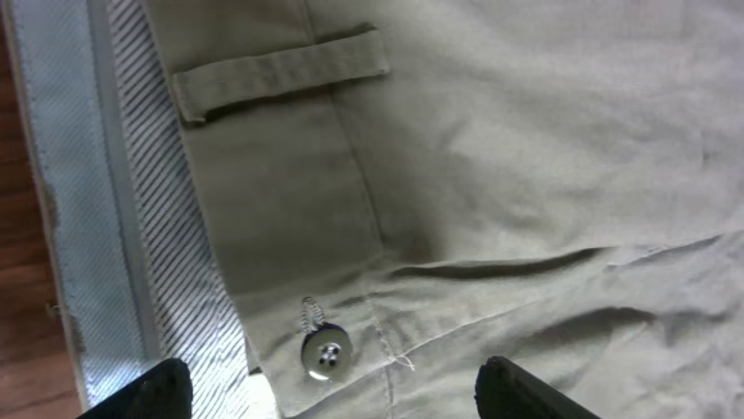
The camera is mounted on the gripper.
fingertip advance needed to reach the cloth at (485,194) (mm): 49
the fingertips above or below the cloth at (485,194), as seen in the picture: below
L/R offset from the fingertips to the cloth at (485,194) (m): right by 0.046
